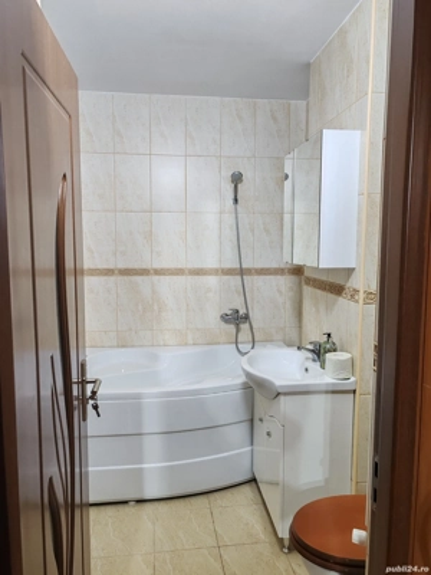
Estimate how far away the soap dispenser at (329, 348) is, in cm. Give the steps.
Edge pixels: (325, 332), (324, 369)
Physical size ≈ 17.4 cm
Size in pixels = √((325 - 324)² + (369 - 332)²) = 37 px
Focal length ≈ 450 px
Depth = focal length × physical size / size in pixels = 450 × 17.4 / 37 = 211.6 cm
